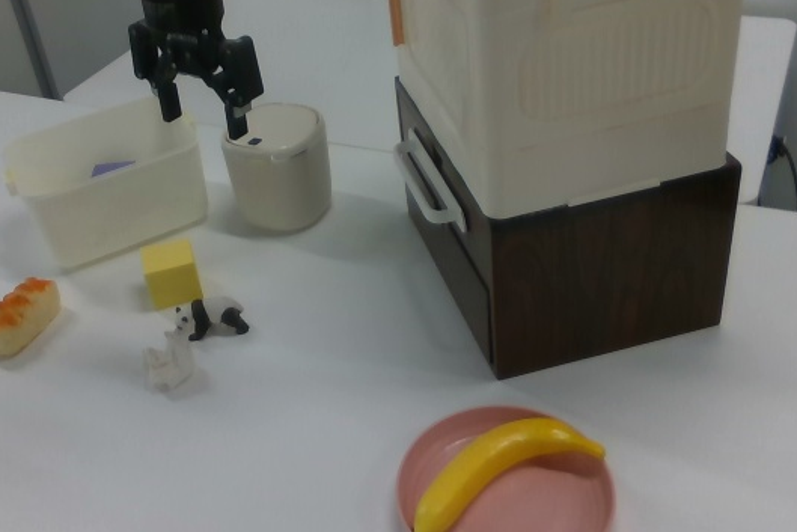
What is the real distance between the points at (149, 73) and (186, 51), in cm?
8.3
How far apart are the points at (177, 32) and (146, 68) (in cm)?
10.8
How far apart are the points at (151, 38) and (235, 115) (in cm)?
11.9
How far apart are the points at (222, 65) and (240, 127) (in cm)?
6.3
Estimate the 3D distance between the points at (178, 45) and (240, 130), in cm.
10.0
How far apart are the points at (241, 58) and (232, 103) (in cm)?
4.8
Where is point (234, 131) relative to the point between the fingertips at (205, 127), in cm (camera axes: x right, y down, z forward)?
3.3, 0.7, -3.7
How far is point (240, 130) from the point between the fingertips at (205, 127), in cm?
5.7
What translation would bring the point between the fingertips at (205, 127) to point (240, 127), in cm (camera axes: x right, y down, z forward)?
3.9, 0.3, -4.2
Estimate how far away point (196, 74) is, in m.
0.881
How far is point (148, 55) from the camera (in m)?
0.922
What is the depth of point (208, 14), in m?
0.841
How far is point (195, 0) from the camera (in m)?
0.828
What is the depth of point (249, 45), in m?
0.850
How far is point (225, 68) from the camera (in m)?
0.887
